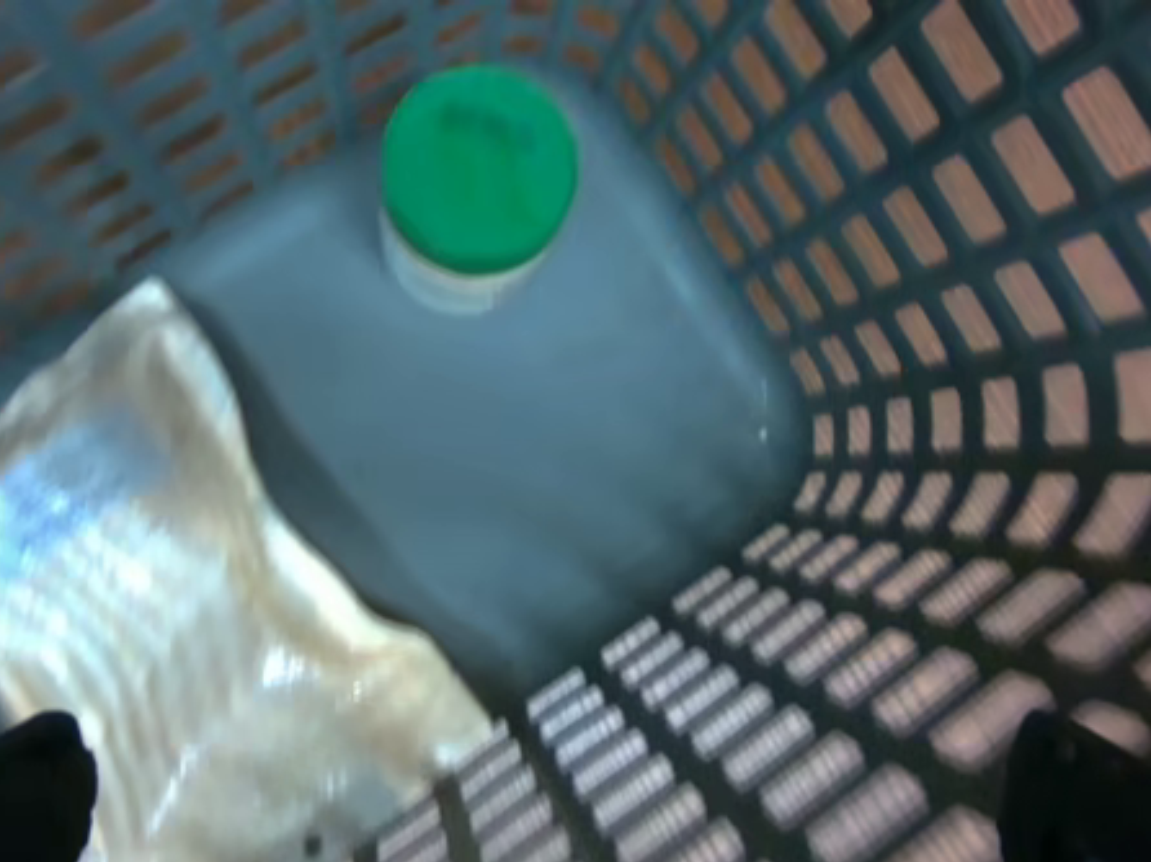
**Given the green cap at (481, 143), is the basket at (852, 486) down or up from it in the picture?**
Down

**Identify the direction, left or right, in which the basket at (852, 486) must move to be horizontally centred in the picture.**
Left

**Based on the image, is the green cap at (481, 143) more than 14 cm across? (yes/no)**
No

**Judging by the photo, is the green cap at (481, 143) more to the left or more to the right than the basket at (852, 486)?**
Left

